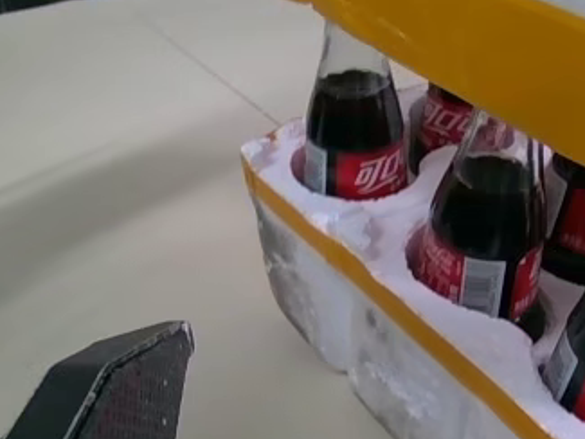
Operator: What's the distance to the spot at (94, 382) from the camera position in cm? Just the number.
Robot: 7.3
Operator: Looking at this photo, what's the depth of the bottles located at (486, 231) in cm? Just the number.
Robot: 26.3
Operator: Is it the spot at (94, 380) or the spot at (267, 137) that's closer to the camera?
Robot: spot at (94, 380)
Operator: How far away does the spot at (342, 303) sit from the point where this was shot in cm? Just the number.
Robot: 32.0
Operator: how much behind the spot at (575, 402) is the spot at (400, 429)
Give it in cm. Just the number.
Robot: 8.7
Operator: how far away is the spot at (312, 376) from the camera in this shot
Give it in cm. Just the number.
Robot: 36.0
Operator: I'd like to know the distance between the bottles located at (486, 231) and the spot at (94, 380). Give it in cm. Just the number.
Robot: 21.2
